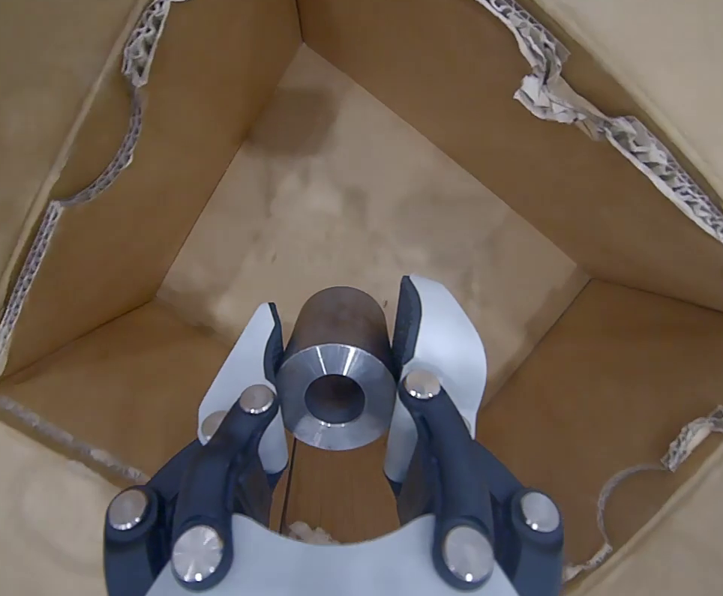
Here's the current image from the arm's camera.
1. whether pixel (x=290, y=28) is farther from the viewer than pixel (x=4, y=441)
yes
2. What distance separates pixel (x=152, y=91) from the camera? Answer in cm. Leave out the unit.
12.9
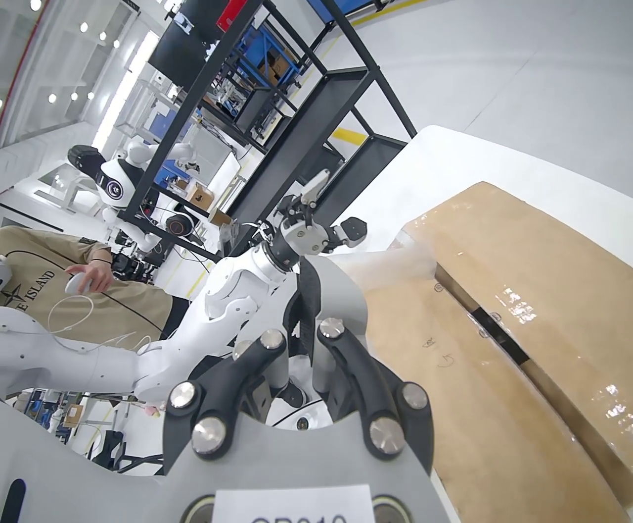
3. whether pixel (x=519, y=470) is farther from the viewer than pixel (x=525, y=64)
no
4. What distance separates pixel (x=265, y=68) from the camera? Answer in cm. Leave out the unit.
308.0
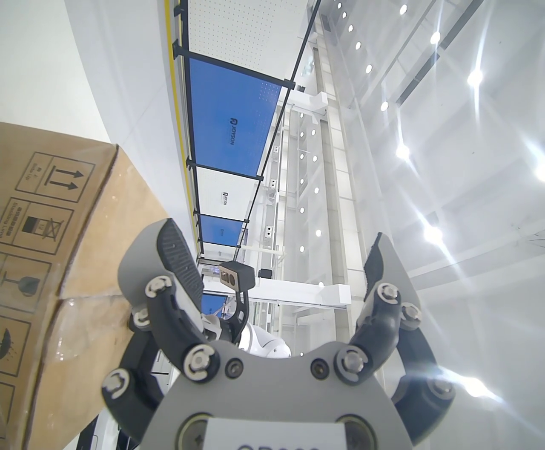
5. whether pixel (x=187, y=188) is farther from the viewer than pixel (x=264, y=126)
yes
6. What distance separates pixel (x=255, y=70) from the camera? Answer in cm. Leave out the unit.
197.7
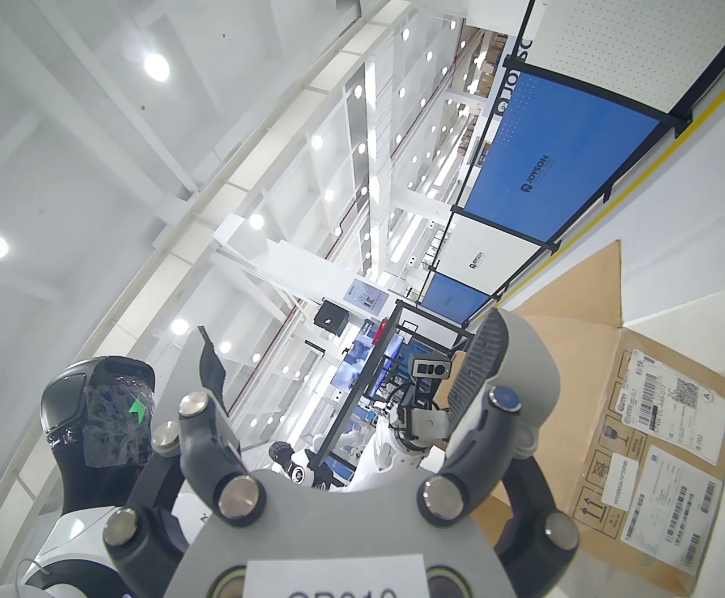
7. whether pixel (x=416, y=452) is farther from the viewer than pixel (x=274, y=263)
no
8. What distance separates pixel (x=597, y=520) from the camera? Answer in cm. Leave out the unit.
24.2
